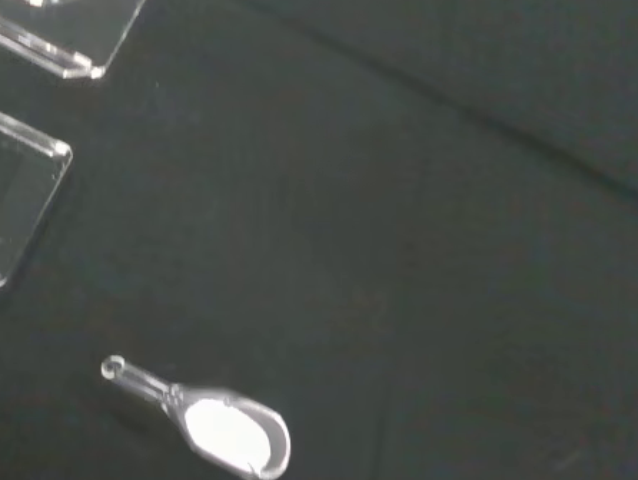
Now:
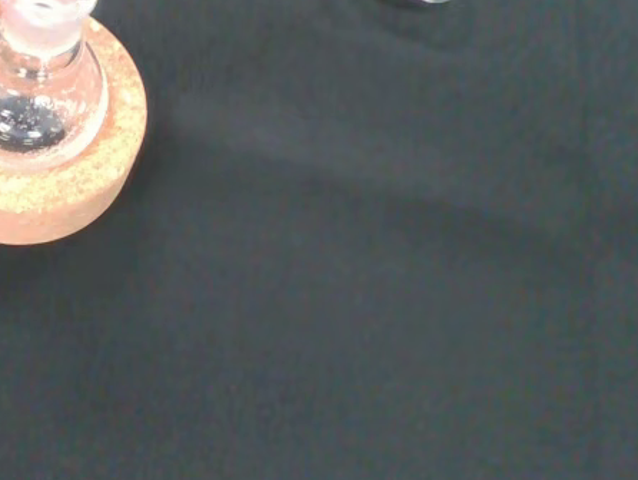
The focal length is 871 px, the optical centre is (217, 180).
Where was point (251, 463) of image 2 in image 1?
out of view
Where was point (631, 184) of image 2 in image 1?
out of view
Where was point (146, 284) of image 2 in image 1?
out of view
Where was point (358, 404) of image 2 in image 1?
out of view
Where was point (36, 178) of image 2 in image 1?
out of view
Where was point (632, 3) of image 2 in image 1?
out of view
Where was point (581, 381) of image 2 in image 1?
out of view
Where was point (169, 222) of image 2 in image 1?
out of view
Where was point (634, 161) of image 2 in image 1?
out of view
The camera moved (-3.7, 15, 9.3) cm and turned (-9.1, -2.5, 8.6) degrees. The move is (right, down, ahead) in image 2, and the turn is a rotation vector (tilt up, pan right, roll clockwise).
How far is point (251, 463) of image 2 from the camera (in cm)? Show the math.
Same point in image 1: out of view, so can't triangulate
Depth ≈ 28.1 cm
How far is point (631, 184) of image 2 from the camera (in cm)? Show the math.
Same point in image 1: out of view, so can't triangulate
Depth ≈ 36.8 cm
